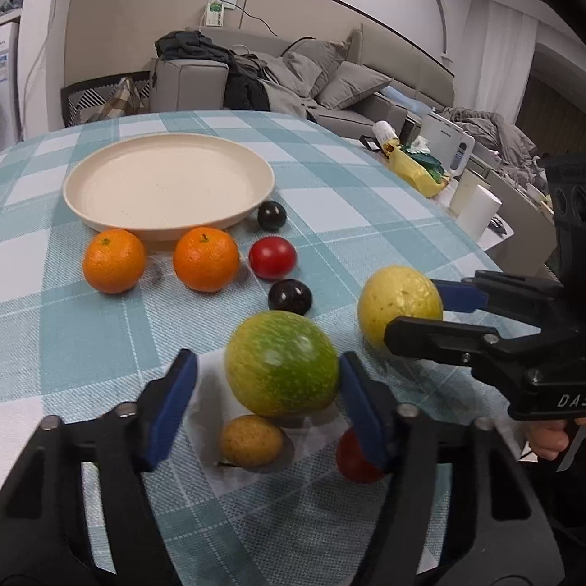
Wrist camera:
If the green speckled fruit at [280, 363] and the yellow fruit at [393, 291] were swept rightward together in the camera's view, which of the green speckled fruit at [280, 363] or the yellow fruit at [393, 291] would be at the back, liable to be bumped from behind?
the green speckled fruit

Reading this photo right to left, which comes first, the yellow fruit at [393, 291] or the red tomato at [273, 257]?
the yellow fruit

Leaving out the nearer of the green speckled fruit at [280, 363] and the red tomato at [273, 257] to the camera, is the red tomato at [273, 257] the one left?
yes

